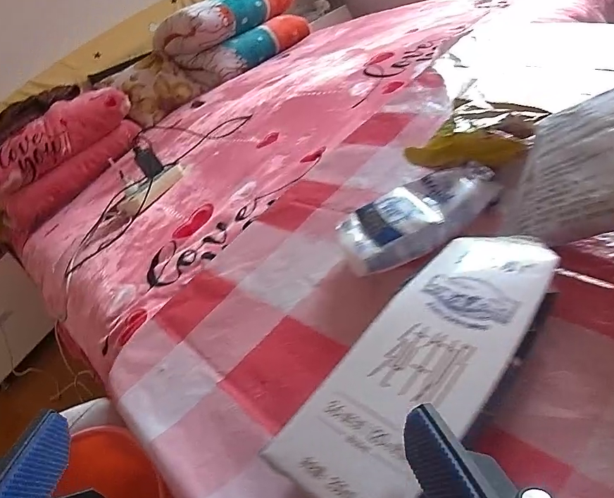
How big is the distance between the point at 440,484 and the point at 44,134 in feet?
5.561

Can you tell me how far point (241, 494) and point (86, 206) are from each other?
131.3 centimetres

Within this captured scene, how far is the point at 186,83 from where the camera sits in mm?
1867

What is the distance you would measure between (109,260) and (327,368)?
648mm

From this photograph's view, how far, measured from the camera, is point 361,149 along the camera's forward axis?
358 mm

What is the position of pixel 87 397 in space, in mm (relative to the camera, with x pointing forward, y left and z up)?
(1250, 722, -491)

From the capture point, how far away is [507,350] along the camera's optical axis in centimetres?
13.2

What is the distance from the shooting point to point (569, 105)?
0.276 meters

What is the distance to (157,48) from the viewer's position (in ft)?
6.315

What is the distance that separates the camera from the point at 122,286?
0.607m

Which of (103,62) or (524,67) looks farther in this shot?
(103,62)

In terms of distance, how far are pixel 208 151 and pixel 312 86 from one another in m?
0.303

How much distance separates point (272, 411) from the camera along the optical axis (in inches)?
7.55

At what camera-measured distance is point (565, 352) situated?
0.148 meters

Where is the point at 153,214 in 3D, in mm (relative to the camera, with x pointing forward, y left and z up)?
(832, 304, 74)

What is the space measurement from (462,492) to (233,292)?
22.2cm

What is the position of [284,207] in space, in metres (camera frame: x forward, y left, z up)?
(0.339, 0.017, 0.033)

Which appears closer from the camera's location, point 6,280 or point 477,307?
point 477,307

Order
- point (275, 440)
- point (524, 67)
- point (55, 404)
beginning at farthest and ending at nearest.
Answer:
1. point (55, 404)
2. point (524, 67)
3. point (275, 440)

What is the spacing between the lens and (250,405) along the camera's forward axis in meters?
0.200

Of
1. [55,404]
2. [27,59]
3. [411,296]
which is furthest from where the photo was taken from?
[27,59]

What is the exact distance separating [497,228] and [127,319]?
1.484 feet

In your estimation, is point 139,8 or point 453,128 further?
point 139,8
